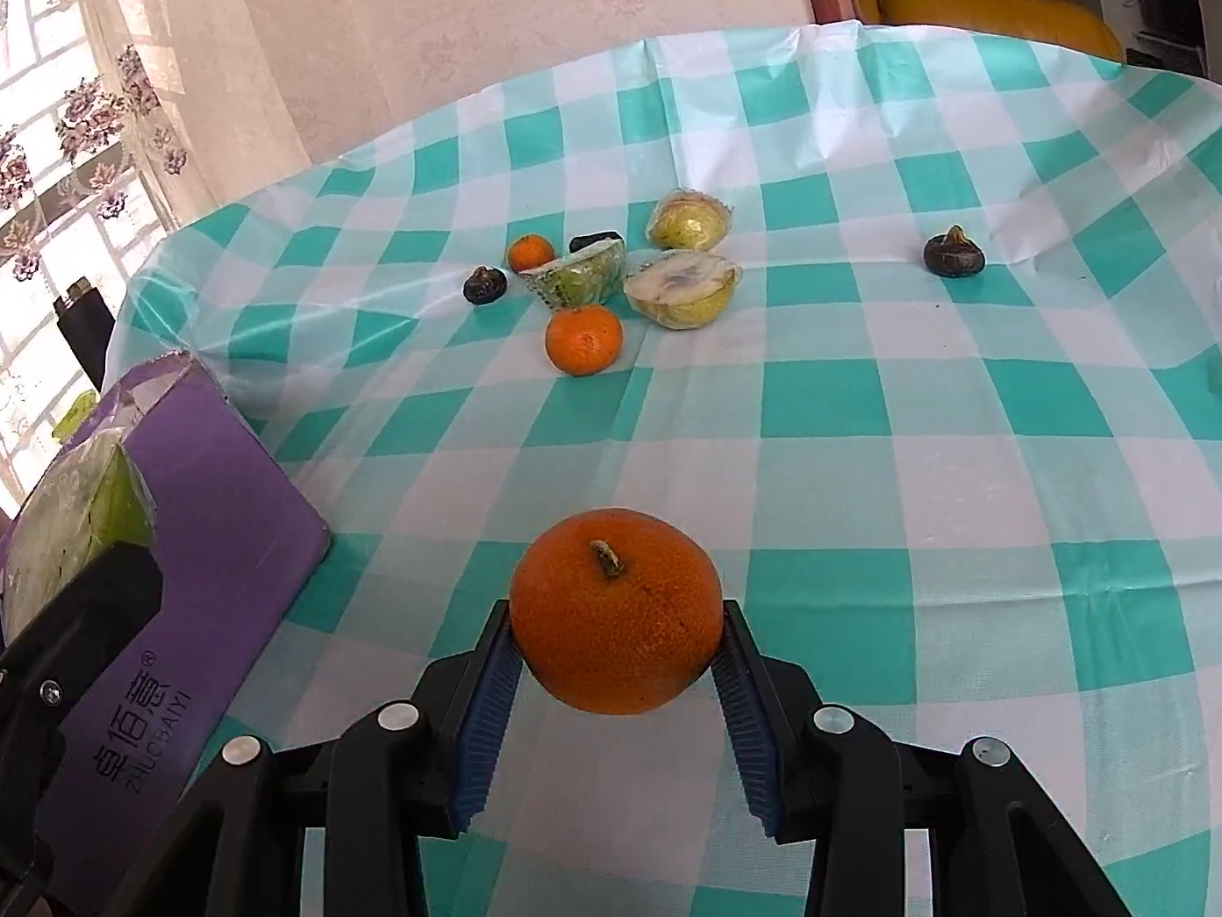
(1) Horizontally in the photo, is the path from the dark fruit seen at [951, 254] to the purple box seen at [239, 540] to the right or to the left?
Solution: Left
(2) To land on the dark fruit seen at [951, 254], should the orange seen at [614, 599] move up or down on screen?
Solution: Up
(3) Is the purple box seen at [239, 540] supposed to come closer to the camera or go farther from the camera to get to the orange seen at [614, 599]?
Solution: Closer
